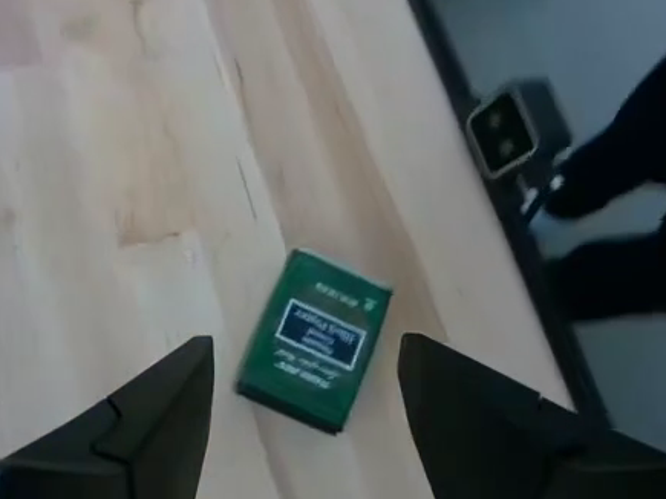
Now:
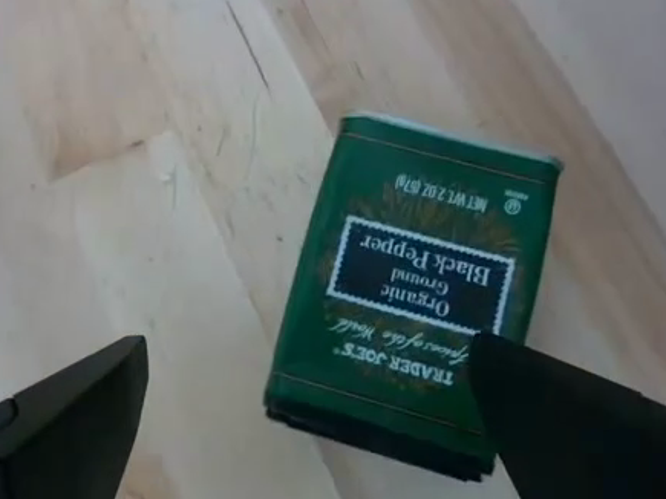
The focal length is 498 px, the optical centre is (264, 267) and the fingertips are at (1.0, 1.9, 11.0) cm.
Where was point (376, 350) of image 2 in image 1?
[295, 367]
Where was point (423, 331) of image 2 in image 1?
[318, 360]
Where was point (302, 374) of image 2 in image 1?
[257, 374]
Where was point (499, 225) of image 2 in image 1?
[361, 315]
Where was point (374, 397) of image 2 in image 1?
[291, 389]
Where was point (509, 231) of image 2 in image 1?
[364, 318]
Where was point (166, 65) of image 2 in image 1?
[197, 191]
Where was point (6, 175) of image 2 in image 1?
[92, 239]
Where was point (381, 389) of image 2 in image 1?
[295, 386]
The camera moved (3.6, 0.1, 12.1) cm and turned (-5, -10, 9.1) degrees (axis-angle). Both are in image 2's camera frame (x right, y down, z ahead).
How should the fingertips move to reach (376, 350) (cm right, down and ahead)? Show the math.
Match in image 1: (295, 367)
Lens distortion: small
Without the rotation = (295, 367) rotated by (5, 10, -9.1) degrees = (395, 312)
Disparity in y = 312 - 350 = -38 px
Pixels from centre = 312 - 267 = 45 px
Depth = (focal length * move down - pixels from centre * move ahead) / disparity = (498 * 0.1 - 45 * 12.1) / (-38) = (49.8 - 544.5) / (-38) = -494.7 / (-38) = 13.0 cm
Right of the camera = (x - centre x) * depth / focal length = (376 - 264) * 13.0 / 498 = 2.9 cm
Down from the camera = (y - centre y) * depth / focal length = (350 - 267) * 13.0 / 498 = 2.2 cm
Offset = (right, down, depth) - fingertips = (2.9, 2.2, 13.0) - (1.0, 1.9, 11.0) = (1.9, 0.3, 2.0) cm
Between the fingers? no
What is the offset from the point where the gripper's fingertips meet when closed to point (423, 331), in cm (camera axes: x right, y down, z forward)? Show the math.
Match in image 1: (318, 360)
Lens distortion: small
Without the rotation = (318, 360) rotated by (5, 10, -9.1) degrees = (418, 301)
Disparity in y = 301 - 331 = -30 px
Pixels from centre = 301 - 267 = 34 px
Depth = (focal length * move down - pixels from centre * move ahead) / disparity = (498 * 0.1 - 34 * 12.1) / (-30) = (49.8 - 411.4) / (-30) = -361.6 / (-30) = 12.1 cm
Right of the camera = (x - centre x) * depth / focal length = (423 - 264) * 12.1 / 498 = 3.9 cm
Down from the camera = (y - centre y) * depth / focal length = (331 - 267) * 12.1 / 498 = 1.6 cm
Offset = (right, down, depth) - fingertips = (3.9, 1.6, 12.1) - (1.0, 1.9, 11.0) = (2.9, -0.3, 1.1) cm
Between the fingers? maybe
